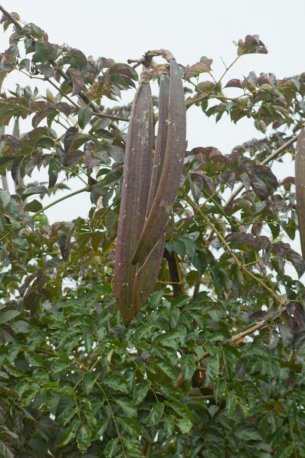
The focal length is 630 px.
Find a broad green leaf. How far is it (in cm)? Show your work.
Location: (187, 365)
Opposite edges: (186, 379), (188, 353)
Span in the image = √((188 - 186)² + (379 - 353)²) = 26 px
Physical span ≈ 7.9 cm
Distance from the camera = focal length × physical span / span in the image = 630 × 7.9 / 26 = 191.4 cm
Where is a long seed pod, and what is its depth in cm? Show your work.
Location: (134, 195)
Opposite edges: (125, 325), (147, 69)
Span in the image = √((147 - 125)² + (325 - 69)²) = 257 px
Physical span ≈ 58.2 cm
Distance from the camera = focal length × physical span / span in the image = 630 × 58.2 / 257 = 142.7 cm
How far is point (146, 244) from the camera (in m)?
1.325
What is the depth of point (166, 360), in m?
1.894
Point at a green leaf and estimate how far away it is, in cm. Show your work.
Location: (83, 438)
Opposite edges: (82, 452), (85, 424)
Span in the image = √((85 - 82)² + (452 - 424)²) = 28 px
Physical span ≈ 7.5 cm
Distance from the camera = focal length × physical span / span in the image = 630 × 7.5 / 28 = 168.8 cm
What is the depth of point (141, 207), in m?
1.421
